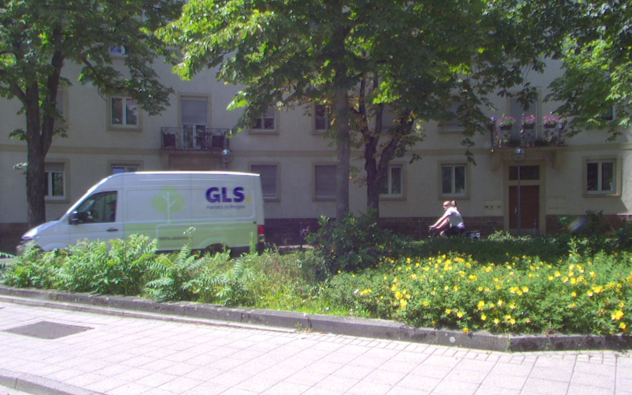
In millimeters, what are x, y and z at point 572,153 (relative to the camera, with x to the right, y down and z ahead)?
(11563, -1886, 23748)

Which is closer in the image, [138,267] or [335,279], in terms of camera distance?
[335,279]

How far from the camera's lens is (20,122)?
67.6 ft

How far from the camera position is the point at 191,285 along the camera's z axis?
7.40 meters

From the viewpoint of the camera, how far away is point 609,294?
513 centimetres

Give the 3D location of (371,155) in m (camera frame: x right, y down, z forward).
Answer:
(2.25, -1.65, 21.06)

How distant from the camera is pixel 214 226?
12437 millimetres

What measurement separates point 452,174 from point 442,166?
0.64 m

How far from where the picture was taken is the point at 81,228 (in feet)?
38.3

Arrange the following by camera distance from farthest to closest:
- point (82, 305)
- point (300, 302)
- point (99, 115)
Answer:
point (99, 115) > point (82, 305) > point (300, 302)

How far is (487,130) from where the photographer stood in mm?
24185

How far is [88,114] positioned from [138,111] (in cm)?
207

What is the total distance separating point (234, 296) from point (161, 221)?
5.76 metres

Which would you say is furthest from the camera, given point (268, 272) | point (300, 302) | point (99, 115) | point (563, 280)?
point (99, 115)

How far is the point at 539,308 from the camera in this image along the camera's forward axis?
16.3 ft

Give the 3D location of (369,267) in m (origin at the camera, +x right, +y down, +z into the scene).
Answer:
(0.79, 1.00, 7.60)

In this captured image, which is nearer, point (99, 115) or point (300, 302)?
point (300, 302)

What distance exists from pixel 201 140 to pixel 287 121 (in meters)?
4.22

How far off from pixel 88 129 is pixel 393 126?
42.2 ft

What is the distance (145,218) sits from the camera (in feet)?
39.6

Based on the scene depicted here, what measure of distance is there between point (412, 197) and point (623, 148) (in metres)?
9.31

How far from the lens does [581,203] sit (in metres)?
23.6

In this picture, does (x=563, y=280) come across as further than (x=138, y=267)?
No
